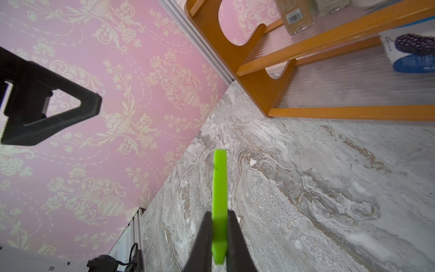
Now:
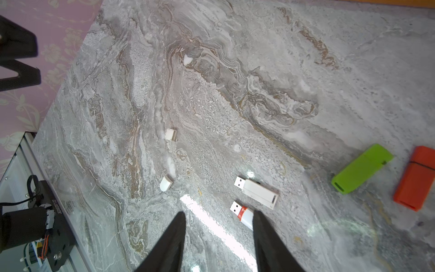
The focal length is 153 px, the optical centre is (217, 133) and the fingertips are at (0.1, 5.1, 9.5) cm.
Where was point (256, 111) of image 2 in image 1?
[313, 208]
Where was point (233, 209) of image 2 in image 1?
out of view
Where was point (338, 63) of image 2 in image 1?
[389, 168]
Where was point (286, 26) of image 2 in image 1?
[330, 138]
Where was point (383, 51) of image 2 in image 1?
out of view
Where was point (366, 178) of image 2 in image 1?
out of view
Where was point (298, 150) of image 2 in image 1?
[367, 257]
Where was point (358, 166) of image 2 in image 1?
out of view
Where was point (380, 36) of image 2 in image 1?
[428, 144]
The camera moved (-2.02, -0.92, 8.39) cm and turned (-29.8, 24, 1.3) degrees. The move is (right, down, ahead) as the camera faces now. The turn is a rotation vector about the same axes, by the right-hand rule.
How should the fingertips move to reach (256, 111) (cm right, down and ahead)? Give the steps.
In image 1: (313, 208)
Lens distortion: small
With the camera's turn undone = (313, 208) rotated by (29.8, -24, -1.3) degrees = (234, 117)
Disparity in x = 234 − 256 = -22 px
Pixels from centre = 234 − 217 = 17 px
Depth = (focal length × move right − pixels from centre × move ahead) / disparity = (153 × (-2.02) − 17 × 8.39) / (-22) = (-309.06 − 142.63) / (-22) = -451.69 / (-22) = 20.5 cm
Right of the camera = (x − centre x) × depth / focal length = (256 − 217) × 20.5 / 153 = 5.2 cm
Down from the camera = (y − centre y) × depth / focal length = (111 − 133) × 20.5 / 153 = -2.9 cm
From the fingertips = (right, down, depth) − fingertips = (5.2, -2.9, 20.5) − (0.1, 5.1, 9.5) = (5.1, -8.0, 11.0) cm
Between the fingers? no
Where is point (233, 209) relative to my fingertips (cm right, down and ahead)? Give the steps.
In image 1: out of view, so can't triangulate
Depth by eye ≈ 19.7 cm
Right of the camera ≈ 2.1 cm
Down from the camera ≈ 9.1 cm
From the fingertips = (right, down, depth) − fingertips = (2.1, 9.1, 19.7) − (0.1, 5.1, 9.5) = (2.0, 4.0, 10.2) cm
Between the fingers? no
